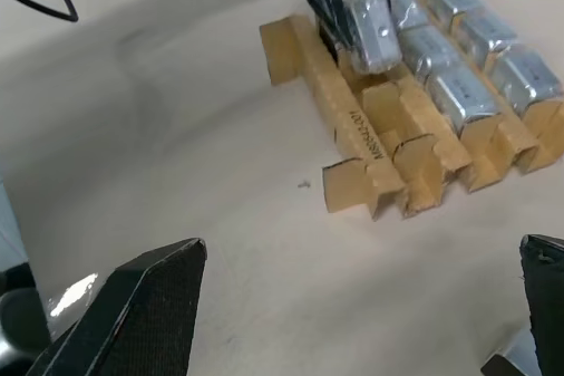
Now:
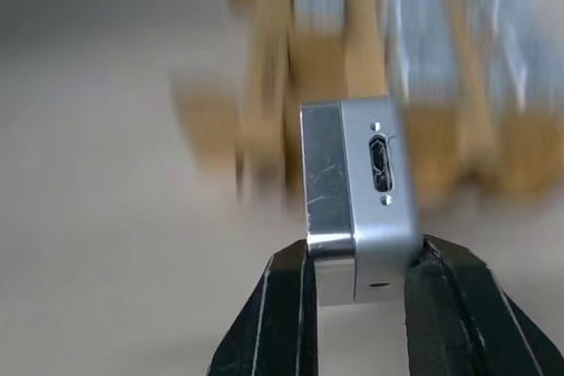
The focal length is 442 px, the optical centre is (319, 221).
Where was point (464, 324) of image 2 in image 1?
on the gripper
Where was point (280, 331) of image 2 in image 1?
on the gripper
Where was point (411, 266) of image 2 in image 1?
on the gripper
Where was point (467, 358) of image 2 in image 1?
on the gripper
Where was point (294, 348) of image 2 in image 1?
on the gripper
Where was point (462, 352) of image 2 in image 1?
on the gripper
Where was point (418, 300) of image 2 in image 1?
on the gripper
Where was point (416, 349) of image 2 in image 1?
on the gripper
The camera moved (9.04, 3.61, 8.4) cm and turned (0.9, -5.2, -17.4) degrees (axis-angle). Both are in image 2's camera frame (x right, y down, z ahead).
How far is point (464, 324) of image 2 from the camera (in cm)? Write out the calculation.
In image 1: it moves with the camera, so can't triangulate
Depth by eye: about 6.5 cm
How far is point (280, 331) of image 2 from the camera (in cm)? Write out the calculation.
In image 1: it moves with the camera, so can't triangulate
Depth by eye: about 6.5 cm
